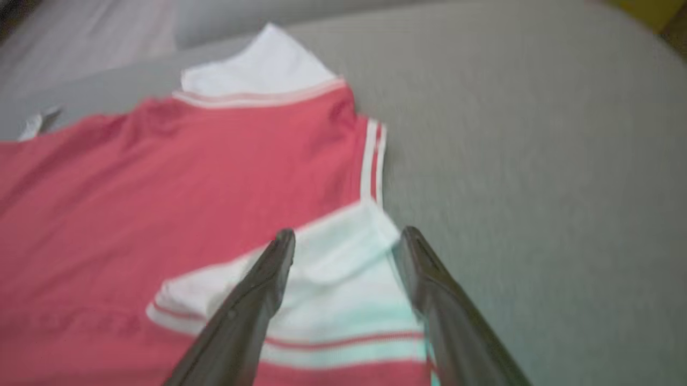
the surface at 605,224 depth from viewpoint:
153 millimeters
the surface at 440,108 depth from viewpoint:
202 millimeters
the surface at 334,215 depth from viewpoint:
165 millimeters
the surface at 626,121 depth from viewpoint:
184 millimeters
